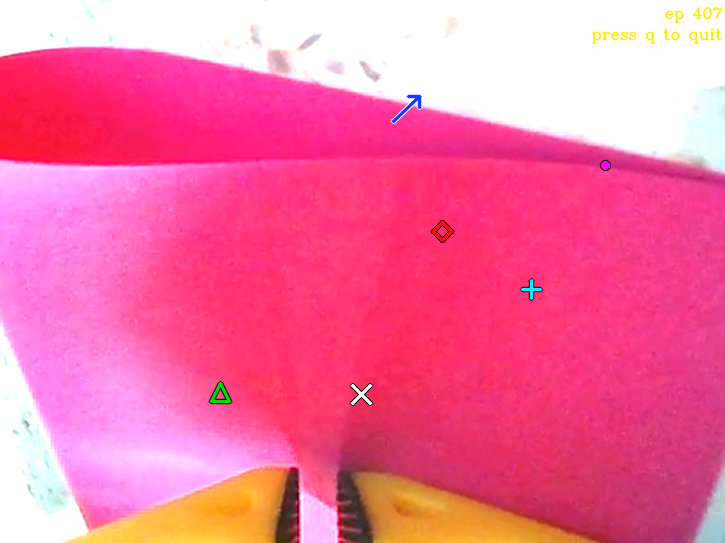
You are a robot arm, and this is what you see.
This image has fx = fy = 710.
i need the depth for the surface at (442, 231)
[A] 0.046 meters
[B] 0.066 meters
[B]

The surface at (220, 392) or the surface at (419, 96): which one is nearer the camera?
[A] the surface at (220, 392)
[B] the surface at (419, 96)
[B]

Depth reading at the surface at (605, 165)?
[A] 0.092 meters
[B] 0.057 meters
[B]

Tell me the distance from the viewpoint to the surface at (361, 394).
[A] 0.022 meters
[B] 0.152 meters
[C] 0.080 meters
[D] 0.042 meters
[C]

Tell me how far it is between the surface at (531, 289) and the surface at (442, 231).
0.009 meters

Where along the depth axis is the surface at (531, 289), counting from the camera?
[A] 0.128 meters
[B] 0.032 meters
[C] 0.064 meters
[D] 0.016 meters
[C]

